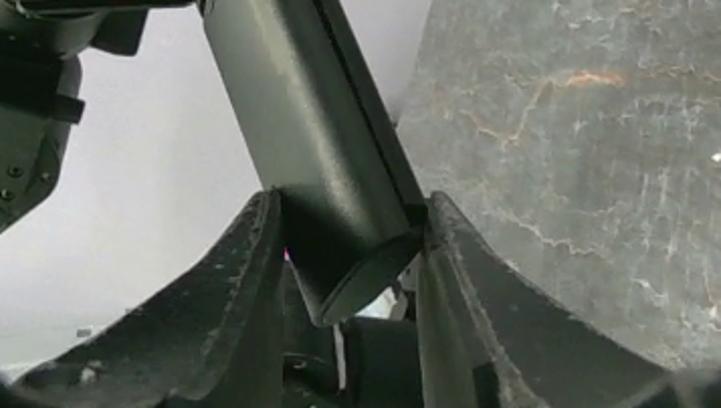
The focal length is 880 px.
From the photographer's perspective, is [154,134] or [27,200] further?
[154,134]

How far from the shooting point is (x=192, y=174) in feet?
2.528

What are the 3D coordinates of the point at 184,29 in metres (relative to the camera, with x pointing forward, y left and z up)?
(0.708, 0.144, 0.144)

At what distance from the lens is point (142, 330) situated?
8.9cm

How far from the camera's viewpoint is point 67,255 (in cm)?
78.3

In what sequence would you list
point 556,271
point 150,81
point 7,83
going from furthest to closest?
1. point 150,81
2. point 556,271
3. point 7,83

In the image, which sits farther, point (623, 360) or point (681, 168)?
point (681, 168)

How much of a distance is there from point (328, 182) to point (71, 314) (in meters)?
0.732

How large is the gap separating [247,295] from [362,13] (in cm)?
65.9

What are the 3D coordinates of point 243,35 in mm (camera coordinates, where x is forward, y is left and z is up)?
(147, 20, 29)

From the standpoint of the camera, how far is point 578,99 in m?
0.439

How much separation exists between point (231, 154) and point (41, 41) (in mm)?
456

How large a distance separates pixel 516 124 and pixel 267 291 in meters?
0.409

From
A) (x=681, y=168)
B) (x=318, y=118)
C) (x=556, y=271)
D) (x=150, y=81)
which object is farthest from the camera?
(x=150, y=81)

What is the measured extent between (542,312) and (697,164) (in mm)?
278

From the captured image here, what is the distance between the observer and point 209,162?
2.523 ft

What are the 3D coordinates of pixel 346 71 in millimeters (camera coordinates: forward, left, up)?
(135, 2, 21)

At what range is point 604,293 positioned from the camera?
0.397 m

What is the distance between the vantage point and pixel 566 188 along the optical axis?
441 millimetres

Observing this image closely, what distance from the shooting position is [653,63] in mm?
382

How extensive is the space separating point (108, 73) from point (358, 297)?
24.36 inches

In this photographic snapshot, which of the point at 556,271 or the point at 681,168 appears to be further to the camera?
the point at 556,271

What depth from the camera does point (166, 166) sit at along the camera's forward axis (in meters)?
0.763
